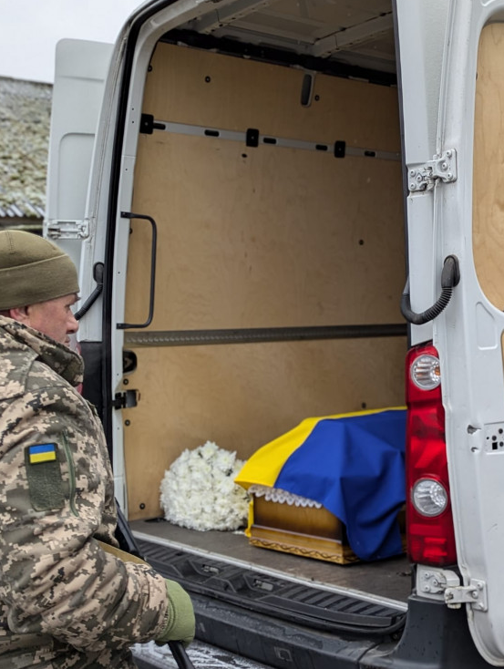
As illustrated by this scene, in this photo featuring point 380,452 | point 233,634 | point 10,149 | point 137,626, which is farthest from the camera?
point 10,149

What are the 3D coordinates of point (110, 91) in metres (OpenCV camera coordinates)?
(-0.57, -0.99, 4.02)

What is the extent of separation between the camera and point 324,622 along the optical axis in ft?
9.55

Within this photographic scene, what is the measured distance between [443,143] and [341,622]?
1.41m

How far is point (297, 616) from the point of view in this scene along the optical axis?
300cm

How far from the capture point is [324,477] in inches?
147

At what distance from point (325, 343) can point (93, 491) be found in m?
3.19

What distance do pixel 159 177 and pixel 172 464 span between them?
127 cm

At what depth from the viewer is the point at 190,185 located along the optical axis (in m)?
4.44

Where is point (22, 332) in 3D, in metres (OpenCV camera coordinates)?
(-0.47, 0.00, 2.04)

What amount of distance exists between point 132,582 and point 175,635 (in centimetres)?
18

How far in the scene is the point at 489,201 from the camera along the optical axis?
2.59m

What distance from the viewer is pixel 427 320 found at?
2.53 m

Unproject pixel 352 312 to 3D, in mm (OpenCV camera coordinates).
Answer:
(533, -119, 5203)

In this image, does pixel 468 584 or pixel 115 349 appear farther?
pixel 115 349

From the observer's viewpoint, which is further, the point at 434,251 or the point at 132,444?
the point at 132,444

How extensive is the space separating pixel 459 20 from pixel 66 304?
4.12 ft

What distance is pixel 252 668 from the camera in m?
3.03

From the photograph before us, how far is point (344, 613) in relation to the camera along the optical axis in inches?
118

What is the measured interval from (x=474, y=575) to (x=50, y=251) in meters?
1.33

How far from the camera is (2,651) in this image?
194cm

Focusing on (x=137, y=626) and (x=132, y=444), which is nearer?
(x=137, y=626)

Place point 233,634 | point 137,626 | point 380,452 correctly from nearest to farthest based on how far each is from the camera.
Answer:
point 137,626 < point 233,634 < point 380,452
